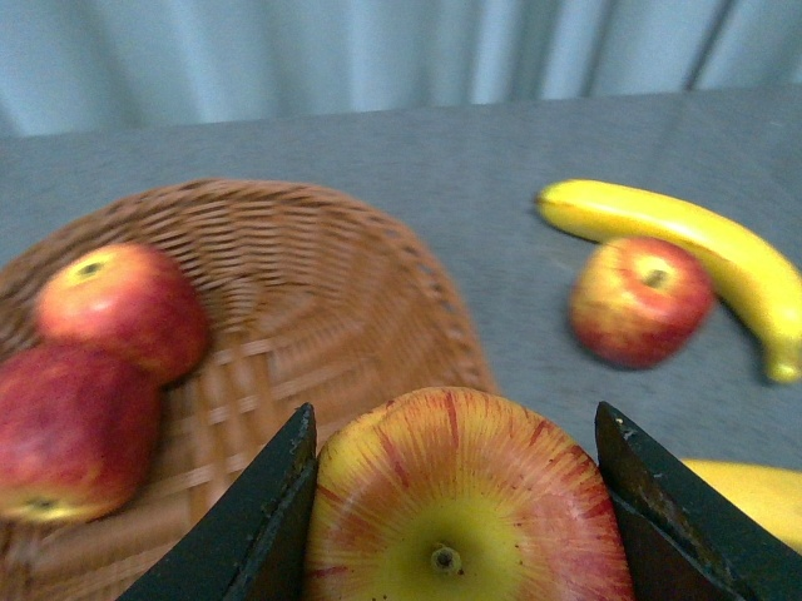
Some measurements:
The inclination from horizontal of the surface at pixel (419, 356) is 64°.
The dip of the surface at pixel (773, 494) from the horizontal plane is 13°.
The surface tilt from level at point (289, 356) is 4°.
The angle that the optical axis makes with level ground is 48°.
